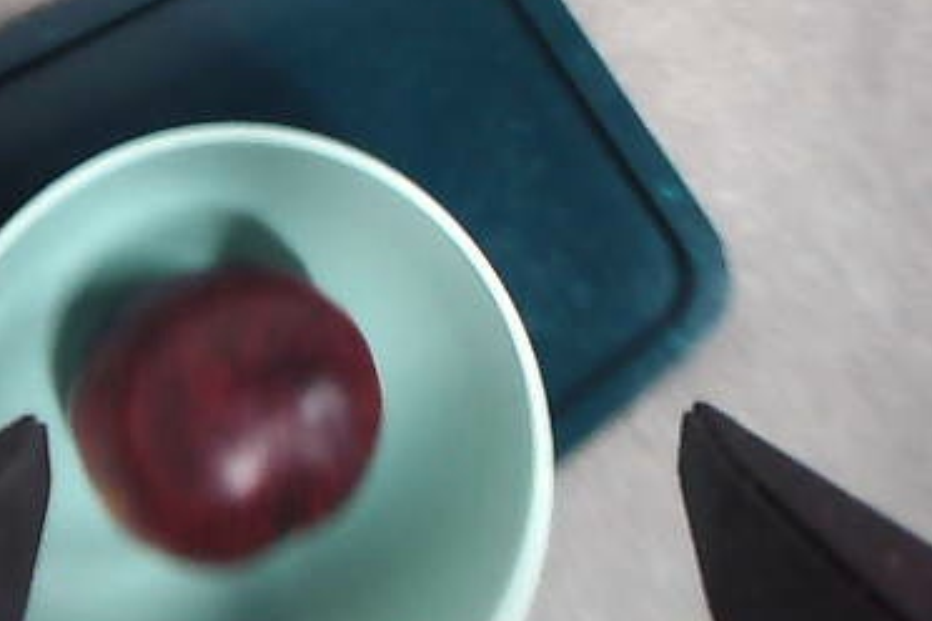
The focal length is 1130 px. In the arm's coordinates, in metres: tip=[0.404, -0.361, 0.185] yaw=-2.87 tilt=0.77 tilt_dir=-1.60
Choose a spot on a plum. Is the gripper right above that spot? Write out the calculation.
Plum: at (226, 399)
Where the gripper would land: (227, 514)
Gap right in the picture ~ -0.001 m
Gap up in the picture ~ 0.021 m
Picture right, in the arm's axes = (cos(yaw), sin(yaw)) = (cos(-2.87), sin(-2.87)) = (-0.963, -0.268)
Picture up, in the arm's axes = (-sin(yaw), cos(yaw)) = (0.268, -0.963)
Move = gap right * picture right + gap up * picture up = -0.001 * (-0.963, -0.268) + 0.021 * (0.268, -0.963) = (0.007, -0.020) m
Goal = tip + move = (0.404, -0.361) + (0.007, -0.020) = (0.411, -0.381) m
Distance to move = sqrt(0.007**2 + (-0.020)**2) = 0.021 m
Lined up (within 0.02 m)? 0.021 >= 0.02, so no
